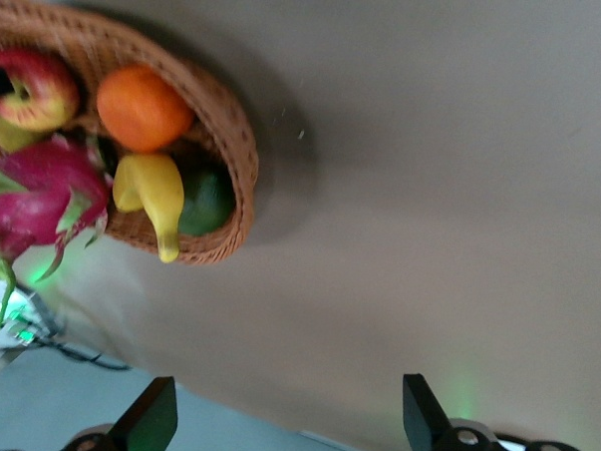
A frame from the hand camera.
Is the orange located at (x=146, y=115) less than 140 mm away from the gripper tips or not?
no
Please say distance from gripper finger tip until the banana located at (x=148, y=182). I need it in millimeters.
226 mm
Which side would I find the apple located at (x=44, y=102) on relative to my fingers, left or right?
left
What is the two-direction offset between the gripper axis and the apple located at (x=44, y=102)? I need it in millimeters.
246 mm to the left and 168 mm up
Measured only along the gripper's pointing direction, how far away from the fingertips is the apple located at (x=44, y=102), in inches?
8.8 in
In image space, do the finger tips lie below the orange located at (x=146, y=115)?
yes
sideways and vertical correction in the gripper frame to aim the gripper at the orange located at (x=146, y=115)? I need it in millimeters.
122 mm to the left and 142 mm up
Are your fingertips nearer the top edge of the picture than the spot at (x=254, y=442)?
yes
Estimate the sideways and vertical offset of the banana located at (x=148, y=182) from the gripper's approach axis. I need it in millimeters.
126 mm to the left and 90 mm up
